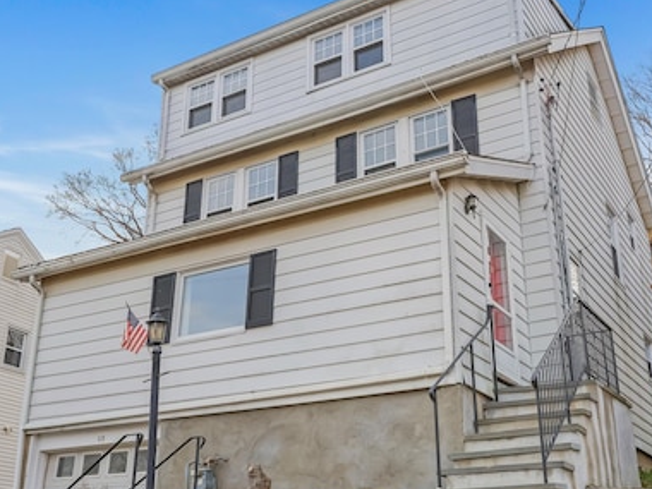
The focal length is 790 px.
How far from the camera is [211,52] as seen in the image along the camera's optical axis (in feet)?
54.8

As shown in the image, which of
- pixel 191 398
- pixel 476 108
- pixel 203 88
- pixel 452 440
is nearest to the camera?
pixel 452 440

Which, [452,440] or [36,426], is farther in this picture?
[36,426]

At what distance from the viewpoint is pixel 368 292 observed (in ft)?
31.9

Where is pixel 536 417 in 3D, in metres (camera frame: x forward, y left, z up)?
(8.55, -2.32, -1.91)

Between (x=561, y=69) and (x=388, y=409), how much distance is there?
7303mm

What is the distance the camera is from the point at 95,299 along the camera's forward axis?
12304mm

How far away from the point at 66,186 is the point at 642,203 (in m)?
17.5

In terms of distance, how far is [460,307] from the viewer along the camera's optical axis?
9213 mm

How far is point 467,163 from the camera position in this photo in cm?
959

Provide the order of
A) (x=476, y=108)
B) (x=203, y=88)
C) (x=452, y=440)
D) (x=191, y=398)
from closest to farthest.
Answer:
1. (x=452, y=440)
2. (x=191, y=398)
3. (x=476, y=108)
4. (x=203, y=88)

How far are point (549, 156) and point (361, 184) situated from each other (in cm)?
367

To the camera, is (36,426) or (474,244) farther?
(36,426)

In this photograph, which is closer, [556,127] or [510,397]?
[510,397]

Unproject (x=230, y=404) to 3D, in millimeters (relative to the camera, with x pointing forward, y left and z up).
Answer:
(10257, 1245, -2093)

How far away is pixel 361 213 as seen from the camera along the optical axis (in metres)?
10.1

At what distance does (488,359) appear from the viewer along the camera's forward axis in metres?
9.52

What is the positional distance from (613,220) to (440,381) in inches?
344

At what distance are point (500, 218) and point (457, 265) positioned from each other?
1950 mm

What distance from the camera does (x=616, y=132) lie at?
17216 mm

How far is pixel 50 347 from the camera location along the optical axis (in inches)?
491

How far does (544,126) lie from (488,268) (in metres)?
3.10

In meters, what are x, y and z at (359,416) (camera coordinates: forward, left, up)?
(9.21, -0.40, -2.03)
